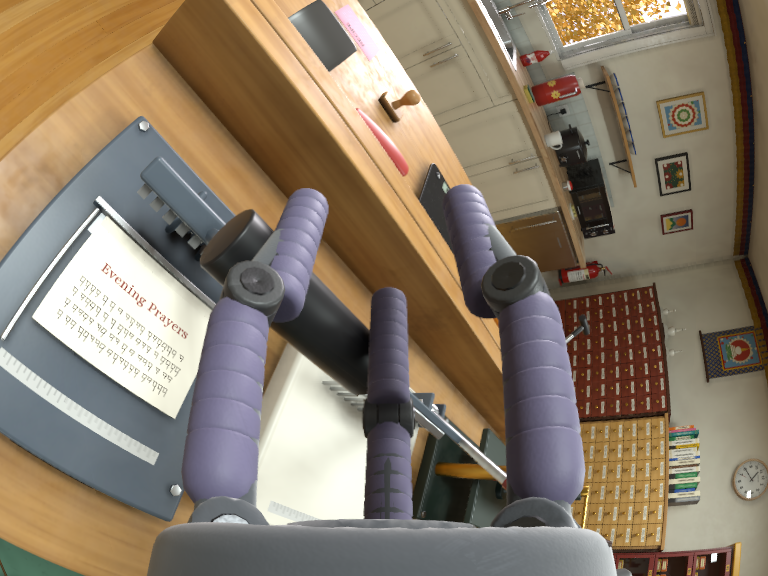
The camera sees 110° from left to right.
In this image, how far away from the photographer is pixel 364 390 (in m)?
0.15

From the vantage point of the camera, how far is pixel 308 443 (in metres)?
0.41

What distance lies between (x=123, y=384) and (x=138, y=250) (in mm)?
113

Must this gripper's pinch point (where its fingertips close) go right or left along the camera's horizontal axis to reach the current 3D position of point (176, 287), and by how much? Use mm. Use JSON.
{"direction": "left", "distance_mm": 185}

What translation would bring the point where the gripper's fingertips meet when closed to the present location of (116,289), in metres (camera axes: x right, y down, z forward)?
(-0.218, 0.011, 0.144)

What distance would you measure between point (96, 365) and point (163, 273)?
10.0cm

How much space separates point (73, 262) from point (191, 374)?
5.57 inches

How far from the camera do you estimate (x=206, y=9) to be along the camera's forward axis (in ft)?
0.99

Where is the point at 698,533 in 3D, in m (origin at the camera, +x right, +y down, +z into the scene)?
(2.111, 1.648, 1.714)

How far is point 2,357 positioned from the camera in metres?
0.19

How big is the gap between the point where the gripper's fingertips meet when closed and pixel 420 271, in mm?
411

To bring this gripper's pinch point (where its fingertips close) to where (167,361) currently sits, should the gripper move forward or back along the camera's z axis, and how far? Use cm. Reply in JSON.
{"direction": "forward", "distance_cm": 17.3}

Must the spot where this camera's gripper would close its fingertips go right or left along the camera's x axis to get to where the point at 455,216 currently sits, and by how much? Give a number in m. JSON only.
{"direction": "right", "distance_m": 0.020}

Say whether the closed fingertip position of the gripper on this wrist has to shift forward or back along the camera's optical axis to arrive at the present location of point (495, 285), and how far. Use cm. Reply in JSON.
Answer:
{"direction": "back", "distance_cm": 4.6}

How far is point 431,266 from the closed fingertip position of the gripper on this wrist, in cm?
40.7

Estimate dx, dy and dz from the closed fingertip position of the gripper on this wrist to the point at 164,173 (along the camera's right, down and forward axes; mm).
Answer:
(-158, -72, 118)

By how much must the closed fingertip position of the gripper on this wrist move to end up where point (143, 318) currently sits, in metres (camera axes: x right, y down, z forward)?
(-0.202, 0.035, 0.161)

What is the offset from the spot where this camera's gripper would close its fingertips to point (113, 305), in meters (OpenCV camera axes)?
(-0.219, 0.024, 0.140)

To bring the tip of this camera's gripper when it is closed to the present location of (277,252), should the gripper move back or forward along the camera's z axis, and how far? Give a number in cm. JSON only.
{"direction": "back", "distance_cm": 3.1}

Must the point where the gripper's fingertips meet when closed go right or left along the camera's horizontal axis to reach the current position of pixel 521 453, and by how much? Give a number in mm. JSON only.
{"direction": "right", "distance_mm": 22}
